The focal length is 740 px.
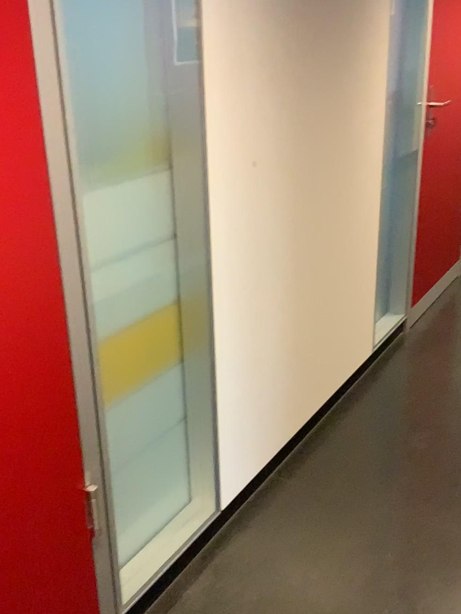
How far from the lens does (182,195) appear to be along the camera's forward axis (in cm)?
186

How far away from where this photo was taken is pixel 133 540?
193cm

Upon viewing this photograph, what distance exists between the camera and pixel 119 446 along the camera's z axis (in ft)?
5.93

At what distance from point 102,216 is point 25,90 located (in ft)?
1.39

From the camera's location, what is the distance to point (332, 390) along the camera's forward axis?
279 centimetres

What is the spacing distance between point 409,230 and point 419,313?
0.58 metres

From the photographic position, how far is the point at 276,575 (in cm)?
200

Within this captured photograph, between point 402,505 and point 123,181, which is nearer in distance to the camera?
point 123,181

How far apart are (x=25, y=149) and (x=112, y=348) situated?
1.92 feet

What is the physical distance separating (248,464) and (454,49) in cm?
237

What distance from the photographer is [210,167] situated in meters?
1.81

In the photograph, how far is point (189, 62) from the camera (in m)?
1.74

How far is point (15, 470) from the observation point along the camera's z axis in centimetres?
139

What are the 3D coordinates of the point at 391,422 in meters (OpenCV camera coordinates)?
(0.61, 0.43, 2.77)

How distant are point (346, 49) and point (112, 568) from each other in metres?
1.70

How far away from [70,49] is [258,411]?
48.4 inches

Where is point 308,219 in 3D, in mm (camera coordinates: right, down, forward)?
(246, -276, 2345)

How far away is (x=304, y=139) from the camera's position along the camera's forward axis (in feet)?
7.31

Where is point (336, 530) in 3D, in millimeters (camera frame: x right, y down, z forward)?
(312, 660, 2178)
